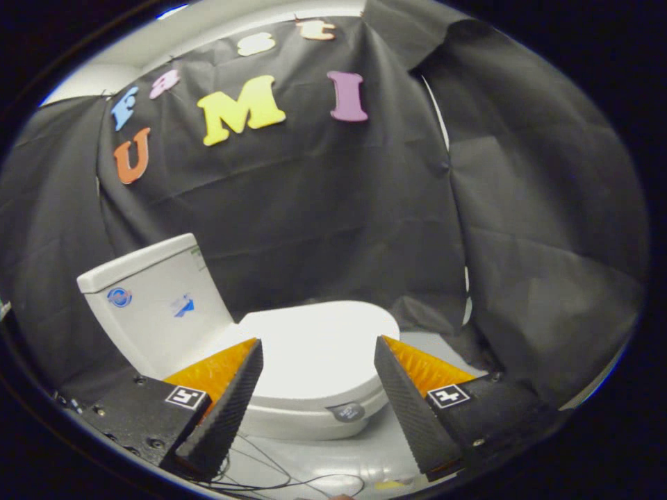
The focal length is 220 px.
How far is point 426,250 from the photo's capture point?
91.6cm

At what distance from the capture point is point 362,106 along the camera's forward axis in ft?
2.491

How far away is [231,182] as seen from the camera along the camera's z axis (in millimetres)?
899

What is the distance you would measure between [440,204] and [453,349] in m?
0.665

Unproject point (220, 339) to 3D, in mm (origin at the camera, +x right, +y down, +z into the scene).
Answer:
(-317, 290, 527)

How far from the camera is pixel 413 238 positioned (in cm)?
94.5

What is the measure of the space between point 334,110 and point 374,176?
14.95 inches

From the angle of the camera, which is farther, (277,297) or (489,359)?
(277,297)

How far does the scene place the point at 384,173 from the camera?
0.883m

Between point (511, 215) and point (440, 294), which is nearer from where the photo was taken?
point (511, 215)

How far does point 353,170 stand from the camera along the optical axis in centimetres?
89.6

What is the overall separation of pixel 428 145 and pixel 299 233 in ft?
2.302

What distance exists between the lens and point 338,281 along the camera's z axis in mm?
1080

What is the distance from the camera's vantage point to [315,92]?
74.3 cm

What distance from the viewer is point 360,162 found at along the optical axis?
34.74 inches

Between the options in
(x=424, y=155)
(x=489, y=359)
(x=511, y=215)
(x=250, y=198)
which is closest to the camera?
(x=511, y=215)

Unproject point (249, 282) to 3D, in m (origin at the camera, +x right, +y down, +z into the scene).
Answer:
(-0.432, 0.196, 1.092)

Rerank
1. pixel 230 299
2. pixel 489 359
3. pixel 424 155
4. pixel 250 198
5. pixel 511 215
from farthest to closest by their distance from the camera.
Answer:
pixel 230 299
pixel 250 198
pixel 424 155
pixel 489 359
pixel 511 215

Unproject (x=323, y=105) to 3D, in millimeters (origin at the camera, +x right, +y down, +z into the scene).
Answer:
(-33, -721, 771)

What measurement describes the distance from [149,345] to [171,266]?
0.236 metres

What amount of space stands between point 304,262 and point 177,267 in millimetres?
634

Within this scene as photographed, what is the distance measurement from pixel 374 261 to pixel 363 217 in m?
0.246

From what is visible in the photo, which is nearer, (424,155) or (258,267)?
(424,155)
